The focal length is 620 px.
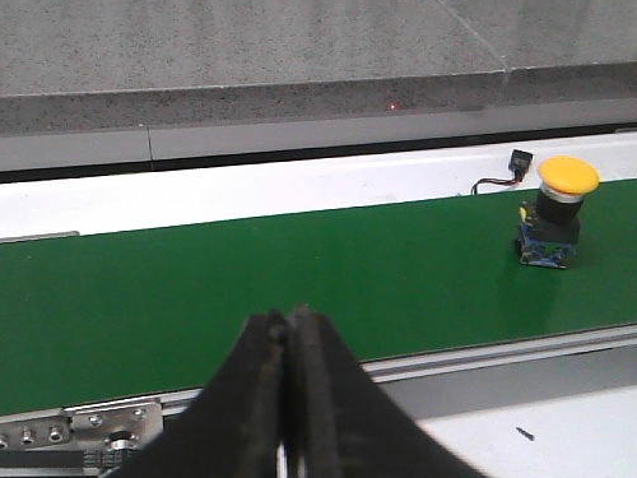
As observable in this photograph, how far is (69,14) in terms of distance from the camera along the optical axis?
69.5 cm

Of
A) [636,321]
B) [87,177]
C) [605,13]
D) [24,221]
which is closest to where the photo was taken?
[636,321]

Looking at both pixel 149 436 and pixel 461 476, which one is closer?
pixel 461 476

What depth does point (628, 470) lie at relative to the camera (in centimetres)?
42.3

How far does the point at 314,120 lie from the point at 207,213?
15.4 cm

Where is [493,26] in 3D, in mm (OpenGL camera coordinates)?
(206, 251, -742)

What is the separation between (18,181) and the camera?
0.61 m

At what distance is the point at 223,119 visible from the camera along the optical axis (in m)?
0.61

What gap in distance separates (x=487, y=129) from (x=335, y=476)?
693 mm

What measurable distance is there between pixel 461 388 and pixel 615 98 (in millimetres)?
434

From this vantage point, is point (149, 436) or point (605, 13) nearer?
point (149, 436)

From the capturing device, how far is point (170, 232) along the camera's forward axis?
0.46 m

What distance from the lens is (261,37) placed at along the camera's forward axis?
2.235 feet

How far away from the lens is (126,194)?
0.61 m

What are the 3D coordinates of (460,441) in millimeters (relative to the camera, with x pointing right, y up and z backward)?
(95, -135, -433)

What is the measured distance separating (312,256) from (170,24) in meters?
0.38

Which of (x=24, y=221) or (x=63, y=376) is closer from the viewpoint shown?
(x=63, y=376)

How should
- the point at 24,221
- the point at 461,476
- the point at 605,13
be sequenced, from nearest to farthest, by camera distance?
the point at 461,476, the point at 24,221, the point at 605,13

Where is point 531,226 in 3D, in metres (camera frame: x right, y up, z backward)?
(0.151, 0.009, -0.455)

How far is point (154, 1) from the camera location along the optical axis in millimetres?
742

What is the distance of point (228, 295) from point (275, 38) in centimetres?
36.6

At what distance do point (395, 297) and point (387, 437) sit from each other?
0.36m

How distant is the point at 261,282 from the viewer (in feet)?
1.42
